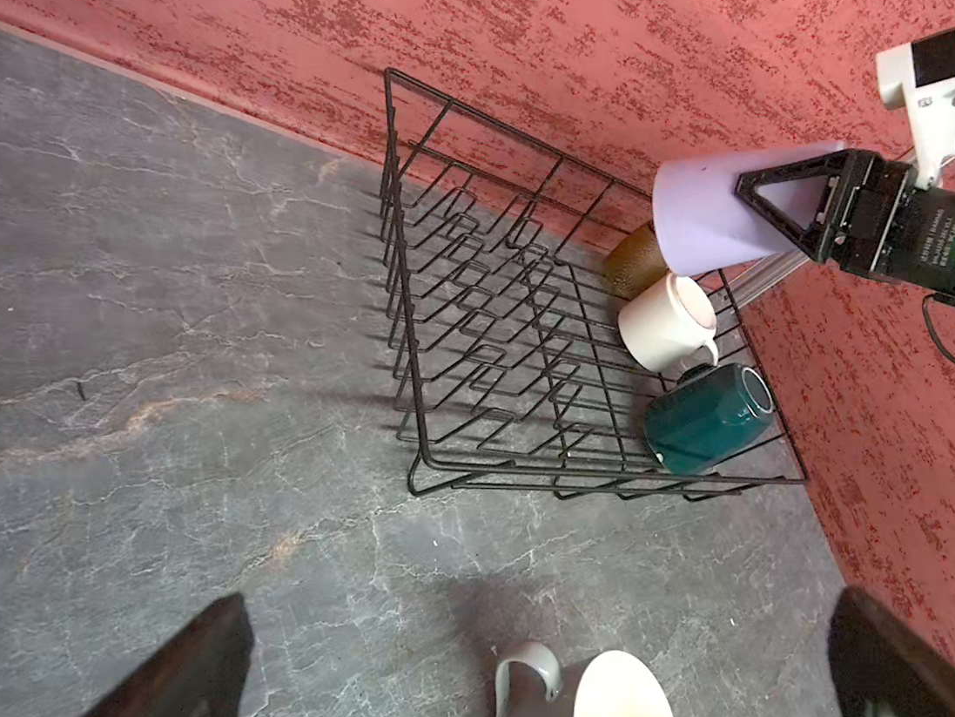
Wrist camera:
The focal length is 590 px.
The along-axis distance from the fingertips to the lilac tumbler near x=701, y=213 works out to 35 cm.
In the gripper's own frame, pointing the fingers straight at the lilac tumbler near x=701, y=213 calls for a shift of 13 cm right and 6 cm down.
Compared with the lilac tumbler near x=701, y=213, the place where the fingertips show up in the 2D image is lower.
